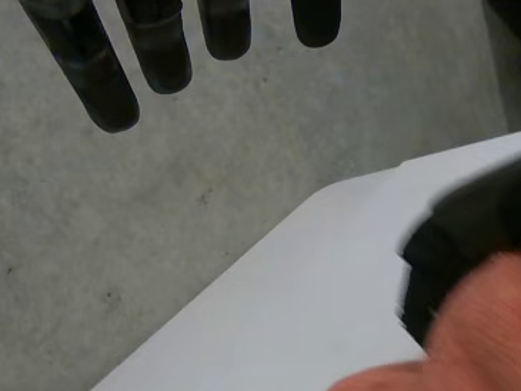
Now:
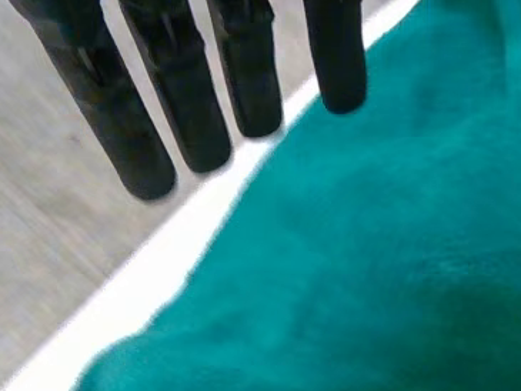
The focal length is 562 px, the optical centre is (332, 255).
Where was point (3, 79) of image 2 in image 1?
out of view
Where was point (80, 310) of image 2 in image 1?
out of view
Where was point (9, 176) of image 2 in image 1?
out of view
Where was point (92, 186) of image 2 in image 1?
[0, 356]
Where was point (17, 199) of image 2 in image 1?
out of view
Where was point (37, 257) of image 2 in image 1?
out of view
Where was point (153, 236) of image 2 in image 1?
out of view
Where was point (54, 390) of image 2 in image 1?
out of view
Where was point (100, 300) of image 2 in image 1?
out of view
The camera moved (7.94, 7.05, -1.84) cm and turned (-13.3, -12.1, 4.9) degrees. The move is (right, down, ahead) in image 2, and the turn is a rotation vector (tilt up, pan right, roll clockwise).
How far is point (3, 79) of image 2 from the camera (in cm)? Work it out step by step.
Same point in image 1: out of view, so can't triangulate
Depth by eye ≈ 63.6 cm
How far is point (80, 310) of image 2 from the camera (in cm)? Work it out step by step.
Same point in image 1: out of view, so can't triangulate
Depth by eye ≈ 68.1 cm
